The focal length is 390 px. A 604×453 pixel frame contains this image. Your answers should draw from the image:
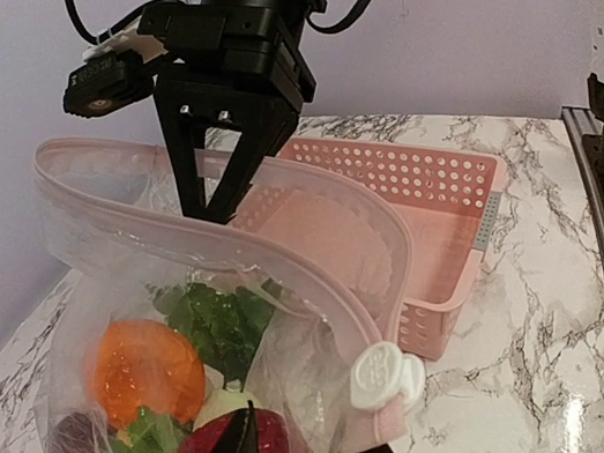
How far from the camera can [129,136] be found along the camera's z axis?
0.66m

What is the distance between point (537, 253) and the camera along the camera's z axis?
0.36 metres

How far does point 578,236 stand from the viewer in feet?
1.17

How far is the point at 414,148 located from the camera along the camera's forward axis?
1.354 ft

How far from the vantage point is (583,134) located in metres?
0.48

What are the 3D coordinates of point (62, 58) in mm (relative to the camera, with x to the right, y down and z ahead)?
(-389, -273, 512)

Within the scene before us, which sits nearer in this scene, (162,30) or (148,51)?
(162,30)

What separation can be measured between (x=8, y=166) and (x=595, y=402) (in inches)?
29.01

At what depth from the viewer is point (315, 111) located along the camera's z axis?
2.567 ft

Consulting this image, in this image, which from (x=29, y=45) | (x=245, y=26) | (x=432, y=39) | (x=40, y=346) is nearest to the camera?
(x=245, y=26)

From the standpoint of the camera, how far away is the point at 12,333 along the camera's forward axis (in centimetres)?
46.9

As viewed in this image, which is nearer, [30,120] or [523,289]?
[523,289]

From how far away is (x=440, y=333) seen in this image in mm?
269

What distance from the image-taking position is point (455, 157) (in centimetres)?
39.1

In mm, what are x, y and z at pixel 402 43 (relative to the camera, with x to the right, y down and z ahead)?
(178, -322, 623)

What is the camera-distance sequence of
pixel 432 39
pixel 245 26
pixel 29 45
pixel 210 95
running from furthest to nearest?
1. pixel 432 39
2. pixel 29 45
3. pixel 210 95
4. pixel 245 26

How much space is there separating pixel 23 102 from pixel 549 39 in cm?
84.6

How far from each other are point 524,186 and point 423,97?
30.6 centimetres

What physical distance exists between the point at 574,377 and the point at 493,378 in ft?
0.23

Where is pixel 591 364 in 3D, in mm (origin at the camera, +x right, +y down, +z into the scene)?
(241, 115, 249)

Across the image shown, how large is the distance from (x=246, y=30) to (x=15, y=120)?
1.714 feet

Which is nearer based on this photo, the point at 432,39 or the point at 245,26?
the point at 245,26

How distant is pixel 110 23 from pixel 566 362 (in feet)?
2.66
